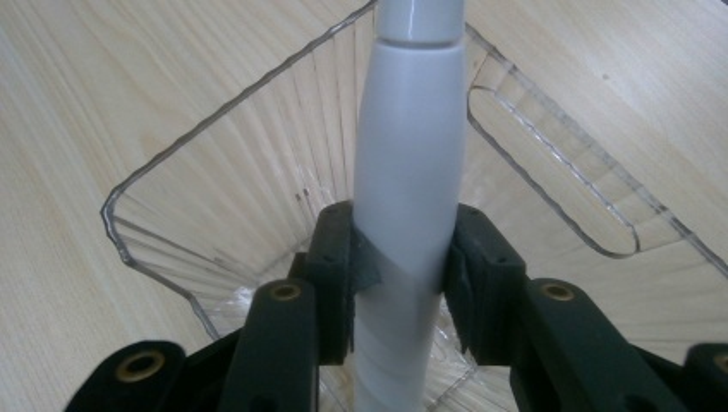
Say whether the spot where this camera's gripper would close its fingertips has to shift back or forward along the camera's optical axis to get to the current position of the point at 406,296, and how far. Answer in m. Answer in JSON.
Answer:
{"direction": "back", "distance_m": 0.024}

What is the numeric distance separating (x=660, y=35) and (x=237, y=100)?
10.55 inches

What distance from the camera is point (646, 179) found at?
20.6cm

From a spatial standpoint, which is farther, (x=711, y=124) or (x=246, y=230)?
(x=711, y=124)

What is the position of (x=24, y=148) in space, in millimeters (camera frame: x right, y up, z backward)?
(-178, 30, -195)

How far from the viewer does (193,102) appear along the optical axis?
8.19 inches

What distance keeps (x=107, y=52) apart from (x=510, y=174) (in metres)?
0.241

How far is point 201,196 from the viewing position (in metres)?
0.191

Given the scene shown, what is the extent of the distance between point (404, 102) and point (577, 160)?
0.175 metres

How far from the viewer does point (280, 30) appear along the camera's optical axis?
0.226 metres

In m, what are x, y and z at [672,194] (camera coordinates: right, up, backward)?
(0.170, 0.006, -0.204)

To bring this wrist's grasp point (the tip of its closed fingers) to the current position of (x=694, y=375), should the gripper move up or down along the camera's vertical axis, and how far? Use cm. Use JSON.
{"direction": "down", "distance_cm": 1.9}

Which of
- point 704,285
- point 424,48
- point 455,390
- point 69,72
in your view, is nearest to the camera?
point 424,48

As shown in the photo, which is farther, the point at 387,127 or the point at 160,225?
the point at 160,225

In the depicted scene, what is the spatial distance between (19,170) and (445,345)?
231mm

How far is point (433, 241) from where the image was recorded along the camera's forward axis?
0.086 meters

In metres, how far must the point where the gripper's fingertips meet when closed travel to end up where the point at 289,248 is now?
0.087

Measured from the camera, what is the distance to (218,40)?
222 mm

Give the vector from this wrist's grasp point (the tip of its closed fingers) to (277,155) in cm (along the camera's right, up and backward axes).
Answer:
(-5.5, 3.3, -8.7)

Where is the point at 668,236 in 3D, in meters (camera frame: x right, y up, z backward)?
(0.162, -0.016, -0.196)

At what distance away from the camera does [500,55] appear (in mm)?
227

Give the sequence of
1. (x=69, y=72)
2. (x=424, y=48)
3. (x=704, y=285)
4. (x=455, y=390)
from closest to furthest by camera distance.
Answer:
(x=424, y=48)
(x=455, y=390)
(x=704, y=285)
(x=69, y=72)

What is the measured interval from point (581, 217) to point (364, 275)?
15.8 centimetres

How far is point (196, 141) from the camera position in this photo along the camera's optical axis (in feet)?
0.656

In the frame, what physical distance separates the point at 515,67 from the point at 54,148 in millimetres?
263

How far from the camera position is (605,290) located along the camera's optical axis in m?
0.185

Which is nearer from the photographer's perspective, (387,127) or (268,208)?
(387,127)
